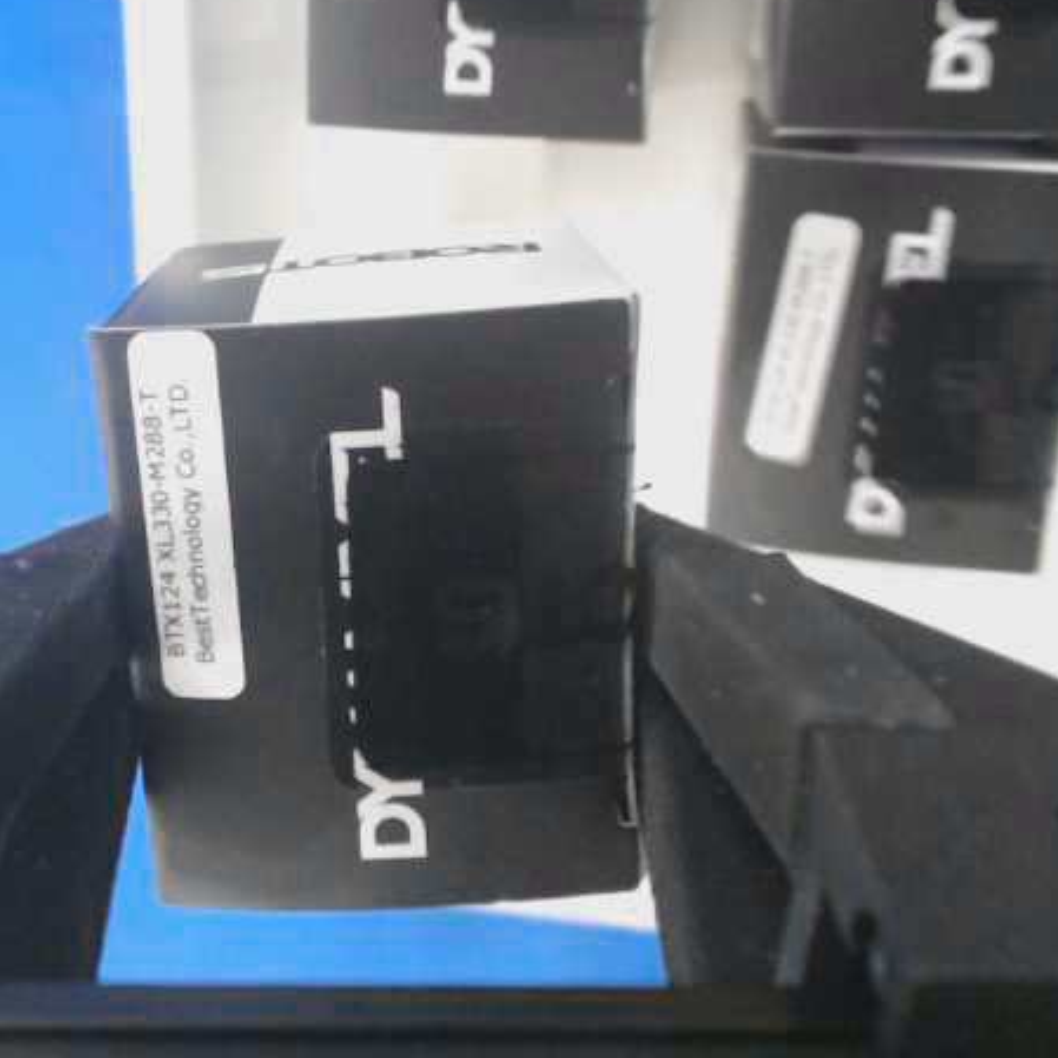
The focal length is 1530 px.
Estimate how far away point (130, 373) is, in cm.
12.1
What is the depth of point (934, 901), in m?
0.077
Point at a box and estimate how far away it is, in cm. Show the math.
Position in the image: (368, 434)
Endpoints: (125, 586), (631, 556)
Size in pixels = sqrt((631 - 125)^2 + (586 - 556)^2) = 507 px
True size ≈ 4.1 cm
Distance from the camera = focal length * true size / size in pixels = 1530 * 4.1 / 507 = 12.4 cm
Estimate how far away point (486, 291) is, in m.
0.122
